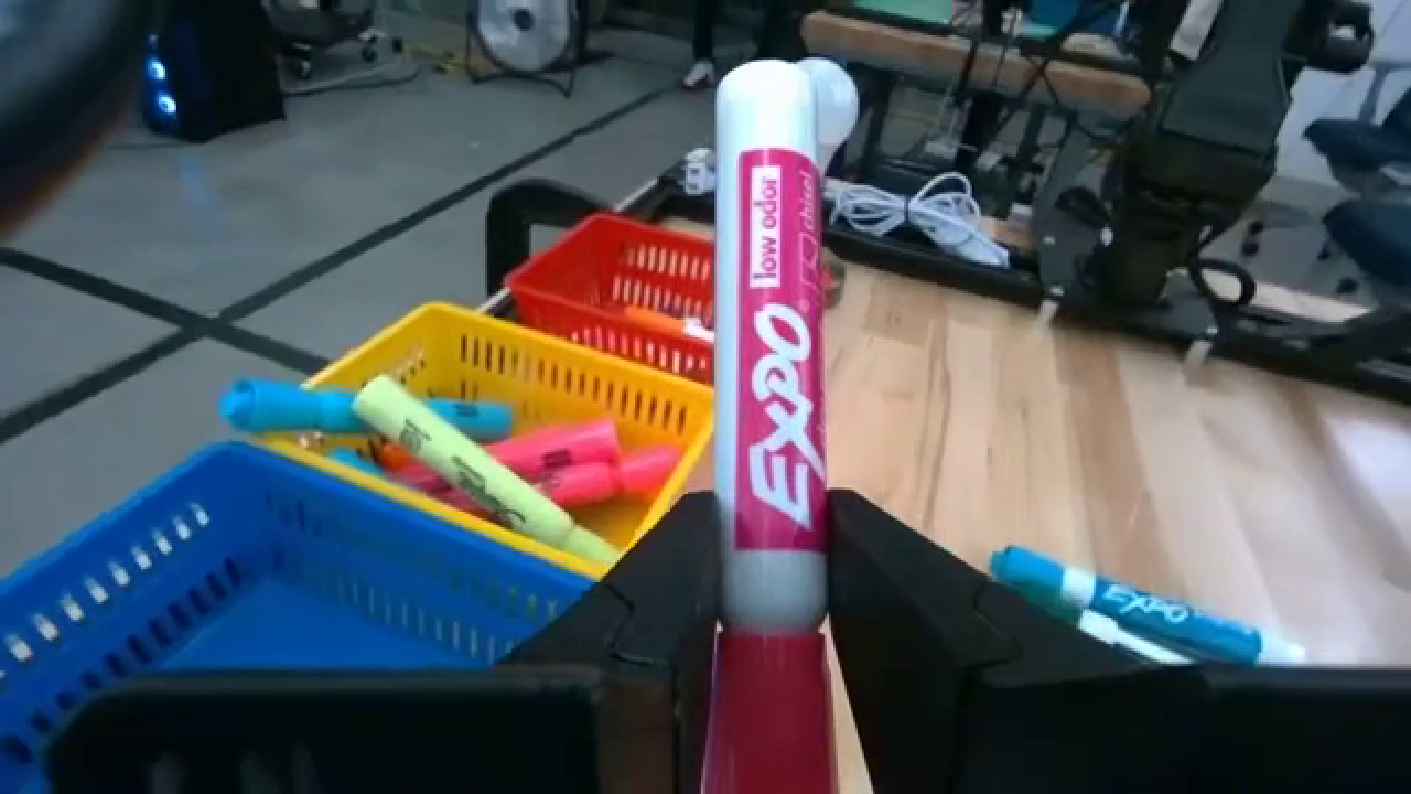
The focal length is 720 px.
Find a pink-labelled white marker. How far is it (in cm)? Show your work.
Location: (772, 470)
Opposite edges: (715, 347), (821, 347)
Size in the image = 821 - 715 = 106 px
True size ≈ 1.6 cm
Depth = focal length * true size / size in the image = 720 * 1.6 / 106 = 10.9 cm
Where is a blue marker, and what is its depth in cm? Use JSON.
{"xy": [1154, 616], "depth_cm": 29.1}
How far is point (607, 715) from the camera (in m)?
0.04
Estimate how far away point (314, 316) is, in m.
1.90
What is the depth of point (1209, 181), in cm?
44.9
